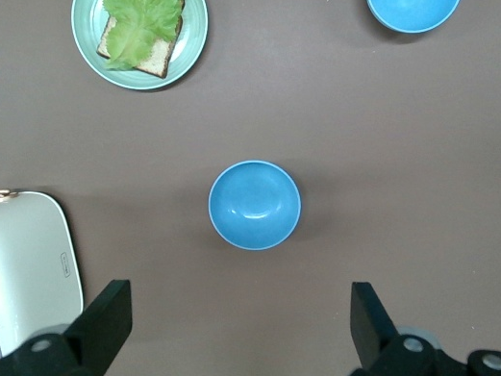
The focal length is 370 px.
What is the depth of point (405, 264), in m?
0.605
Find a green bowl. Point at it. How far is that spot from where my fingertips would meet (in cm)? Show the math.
Where the fingertips would meet: pixel (243, 290), depth ≈ 16.4 cm
Green bowl: pixel (88, 15), depth ≈ 54.9 cm
Forward = object depth - fingertip depth = 54.9 - 16.4 = 38.5 cm
Right of the fingertips ≈ -25.3 cm
Down from the fingertips ≈ -26.0 cm
Straight-line distance = √(forward² + right² + down²) = √(38.5² + (-25.3)² + (-26.0)²) = 52.9 cm
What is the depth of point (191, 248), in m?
0.605
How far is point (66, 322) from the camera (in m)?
0.557
